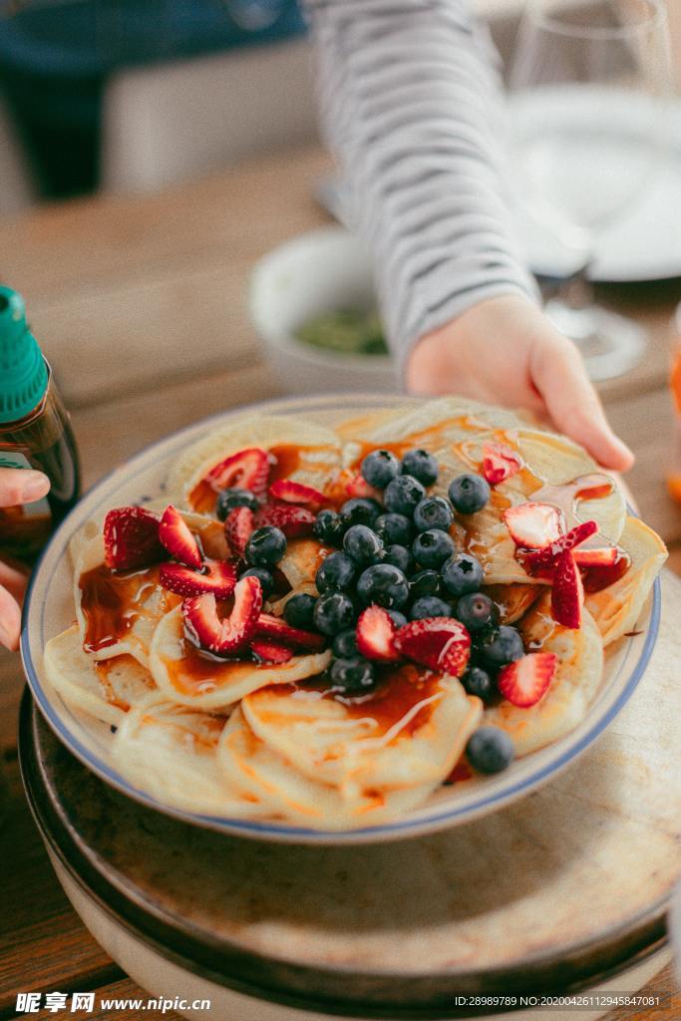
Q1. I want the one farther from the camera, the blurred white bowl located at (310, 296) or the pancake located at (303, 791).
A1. The blurred white bowl

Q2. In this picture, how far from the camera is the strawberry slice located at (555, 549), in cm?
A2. 59.2 centimeters

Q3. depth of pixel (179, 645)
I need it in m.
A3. 0.583 meters

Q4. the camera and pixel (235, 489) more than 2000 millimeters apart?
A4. No

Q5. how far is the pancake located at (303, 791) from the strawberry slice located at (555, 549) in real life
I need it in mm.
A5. 153 millimeters

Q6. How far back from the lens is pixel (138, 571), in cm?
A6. 62.6 centimeters

